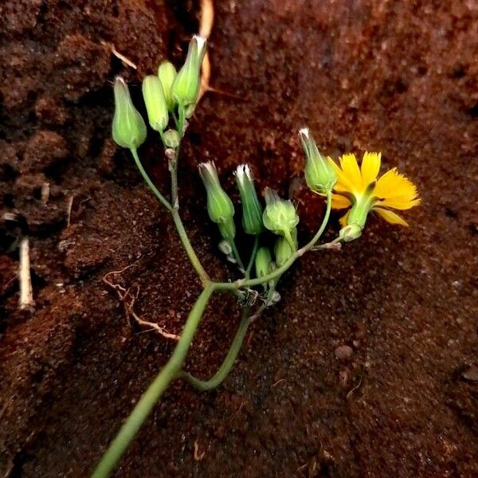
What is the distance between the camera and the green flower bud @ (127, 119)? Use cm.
7.6
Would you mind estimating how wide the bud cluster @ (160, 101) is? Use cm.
0.7
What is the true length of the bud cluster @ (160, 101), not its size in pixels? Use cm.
1.2
